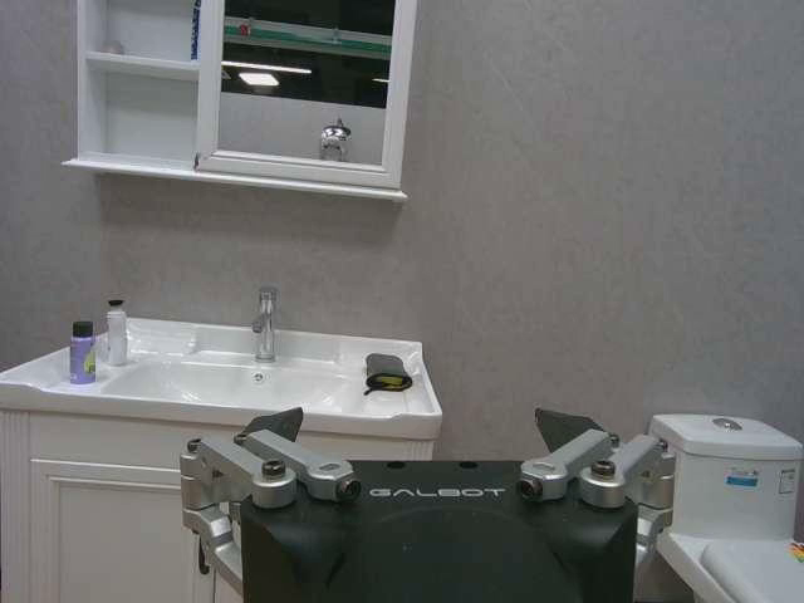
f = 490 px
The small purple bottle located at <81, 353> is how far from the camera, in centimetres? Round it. It's 93 centimetres away.
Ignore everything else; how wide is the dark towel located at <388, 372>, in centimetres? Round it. That'd be about 9 centimetres.
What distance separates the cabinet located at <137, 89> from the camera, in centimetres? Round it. Roughly 115 centimetres.
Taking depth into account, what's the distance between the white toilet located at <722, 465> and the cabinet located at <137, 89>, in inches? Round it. About 67 inches.
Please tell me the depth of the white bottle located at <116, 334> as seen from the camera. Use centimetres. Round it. The depth is 105 centimetres.
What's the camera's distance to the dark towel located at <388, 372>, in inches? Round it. Depth: 43 inches.
